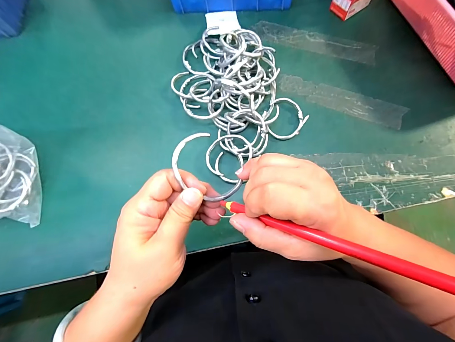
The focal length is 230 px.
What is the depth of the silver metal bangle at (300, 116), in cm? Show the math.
Edge pixels: (296, 102), (273, 137)
Actual size: about 6.4 cm
Size in the image = sqrt((296 - 273)^2 + (137 - 102)^2) = 42 px
Depth = focal length * actual size / size in the image = 230 * 6.4 / 42 = 35.0 cm
